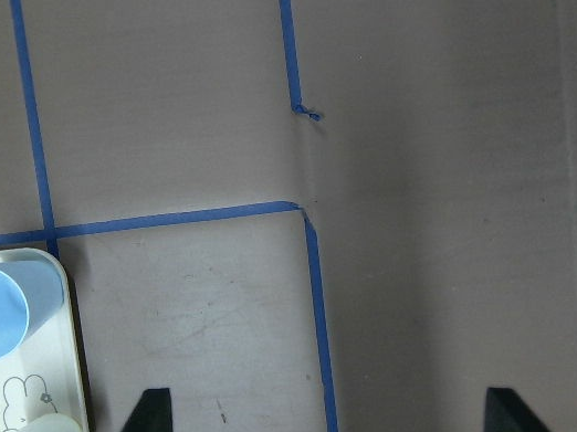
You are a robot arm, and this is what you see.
Q: What's the distance from my viewpoint to point x=209, y=243?
A: approx. 477 millimetres
Q: How far into the scene is point x=404, y=56, counting from the camera?
A: approx. 457 millimetres
Q: Estimate the true distance between point x=187, y=159 and point x=253, y=201.
A: approx. 72 millimetres
Q: camera to point x=451, y=61 distance pls
A: approx. 456 millimetres
Q: I want to know how far point x=182, y=365 is from the camera.
A: approx. 487 millimetres
Q: Would you say point x=253, y=201 lies more than 300 millimetres from where the camera is?
A: yes
Q: Is point x=187, y=159 at less than 270 millimetres from the camera?
A: no
Q: camera to point x=2, y=380 distance pls
A: approx. 495 millimetres
